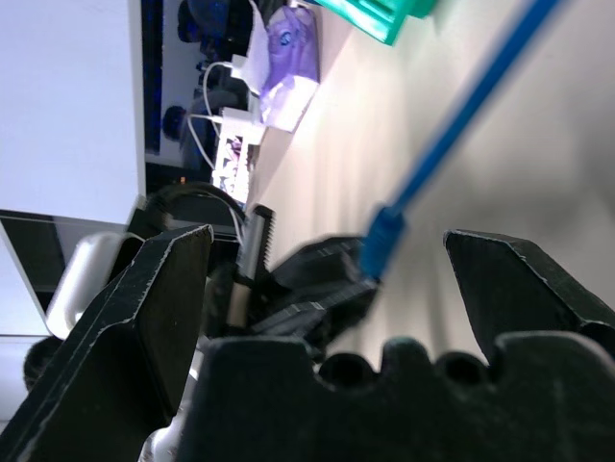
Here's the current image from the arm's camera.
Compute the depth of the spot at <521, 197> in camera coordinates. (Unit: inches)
Approximately 5.4 inches
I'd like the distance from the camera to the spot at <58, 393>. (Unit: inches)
Approximately 2.0 inches
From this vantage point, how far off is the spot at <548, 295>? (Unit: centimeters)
Approximately 6.5 centimeters
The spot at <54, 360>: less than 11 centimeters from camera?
Yes
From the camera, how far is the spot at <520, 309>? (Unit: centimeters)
Approximately 7.2 centimeters
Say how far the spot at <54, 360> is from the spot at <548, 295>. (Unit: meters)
Approximately 0.080 meters
